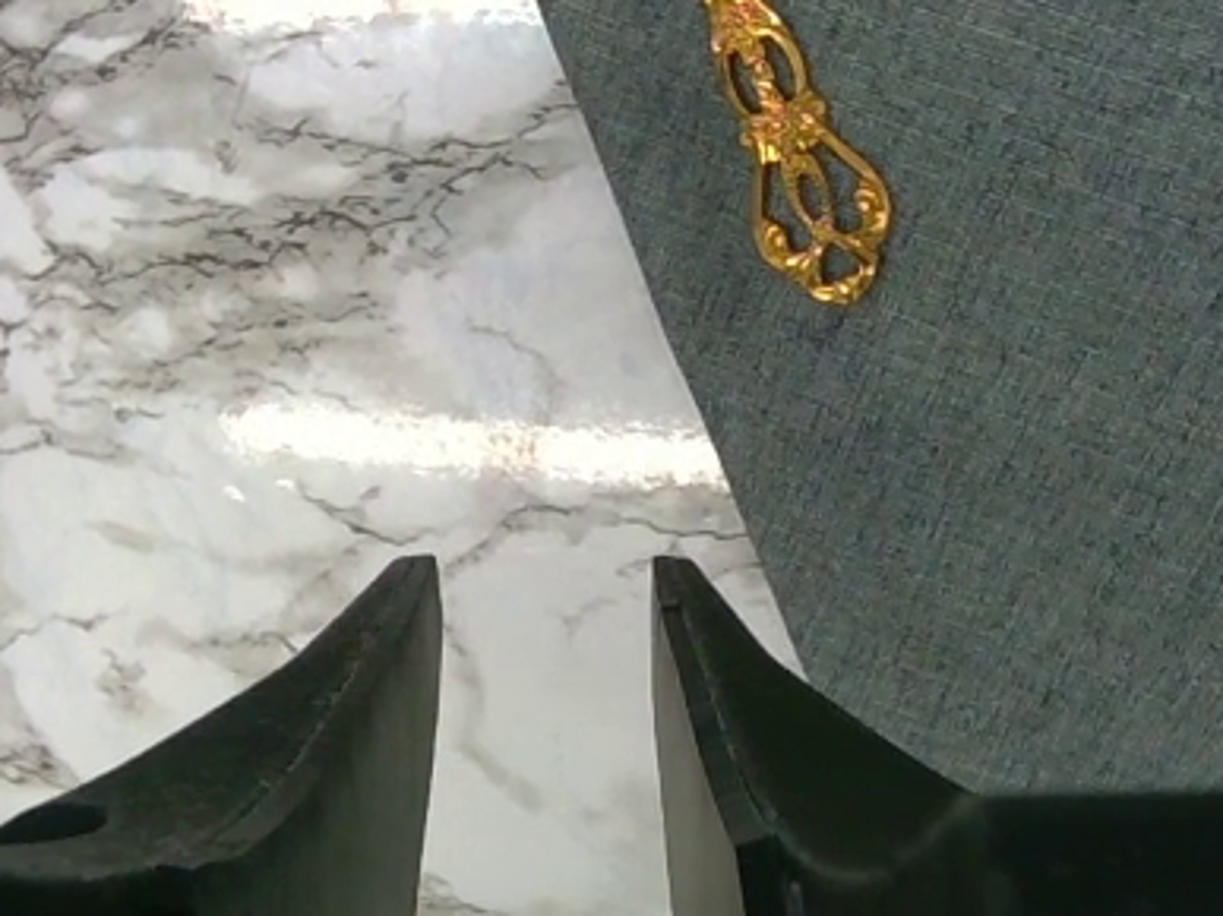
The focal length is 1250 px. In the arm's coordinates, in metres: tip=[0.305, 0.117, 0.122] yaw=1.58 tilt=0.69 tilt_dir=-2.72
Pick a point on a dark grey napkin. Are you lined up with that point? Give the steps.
Dark grey napkin: pixel (1186, 472)
Spot straight below the gripper: (720, 405)
Gap right in the picture: about 0.085 m
Gap up in the picture: about -0.009 m
Picture right, in the arm's axes = (cos(yaw), sin(yaw)) = (cos(1.58), sin(1.58)) = (-0.009, 1.000)
Picture up, in the arm's axes = (-sin(yaw), cos(yaw)) = (-1.000, -0.009)
Move = gap right * picture right + gap up * picture up = 0.085 * (-0.009, 1.000) + (-0.009) * (-1.000, -0.009) = (0.008, 0.085) m
New position = tip + move = (0.305, 0.117) + (0.008, 0.085) = (0.313, 0.202) m
Distance to move = sqrt(0.008^2 + 0.085^2) = 0.085 m
Lined up (within 0.02 m)? 0.085 >= 0.02, so no
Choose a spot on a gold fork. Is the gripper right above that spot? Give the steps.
Gold fork: pixel (820, 229)
Spot straight below the gripper: (720, 405)
Gap right in the picture: about 0.018 m
Gap up in the picture: about 0.034 m
Picture right, in the arm's axes = (cos(yaw), sin(yaw)) = (cos(1.58), sin(1.58)) = (-0.009, 1.000)
Picture up, in the arm's axes = (-sin(yaw), cos(yaw)) = (-1.000, -0.009)
Move = gap right * picture right + gap up * picture up = 0.018 * (-0.009, 1.000) + 0.034 * (-1.000, -0.009) = (-0.034, 0.018) m
New position = tip + move = (0.305, 0.117) + (-0.034, 0.018) = (0.271, 0.135) m
Distance to move = sqrt((-0.034)^2 + 0.018^2) = 0.038 m
Lined up (within 0.02 m)? 0.038 >= 0.02, so no
